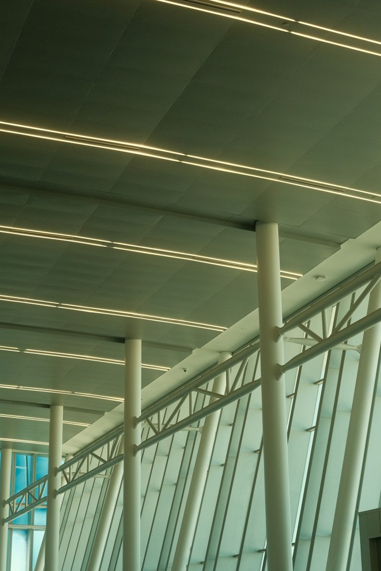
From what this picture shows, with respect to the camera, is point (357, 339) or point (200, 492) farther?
point (200, 492)

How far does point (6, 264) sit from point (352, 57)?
1006 centimetres

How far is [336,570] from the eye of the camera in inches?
651

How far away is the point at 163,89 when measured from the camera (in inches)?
509

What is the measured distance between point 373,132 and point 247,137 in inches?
81.1

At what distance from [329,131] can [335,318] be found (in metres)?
8.28

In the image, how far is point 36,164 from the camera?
15.0m

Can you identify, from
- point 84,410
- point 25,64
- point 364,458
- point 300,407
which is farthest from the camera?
point 84,410

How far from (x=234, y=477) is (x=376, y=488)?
7.00m

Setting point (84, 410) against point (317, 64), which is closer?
point (317, 64)

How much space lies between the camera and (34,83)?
12.8 metres

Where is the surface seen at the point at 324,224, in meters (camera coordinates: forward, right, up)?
(17.38, 2.76, 1.24)

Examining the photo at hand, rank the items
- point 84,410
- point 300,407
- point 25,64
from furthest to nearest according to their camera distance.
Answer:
point 84,410 > point 300,407 > point 25,64

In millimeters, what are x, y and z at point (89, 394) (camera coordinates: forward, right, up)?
(30979, -3773, -4080)

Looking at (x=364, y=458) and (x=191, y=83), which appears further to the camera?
(x=364, y=458)

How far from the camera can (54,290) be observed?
21.0 m

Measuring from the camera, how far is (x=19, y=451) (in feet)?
139

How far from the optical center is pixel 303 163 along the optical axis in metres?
15.1

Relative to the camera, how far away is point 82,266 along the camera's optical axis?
19433 millimetres

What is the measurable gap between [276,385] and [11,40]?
8.27 m

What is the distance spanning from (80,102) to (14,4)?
2344 mm

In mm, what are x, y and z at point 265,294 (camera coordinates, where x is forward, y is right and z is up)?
(17139, 1526, -181)

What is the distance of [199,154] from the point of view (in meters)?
14.8
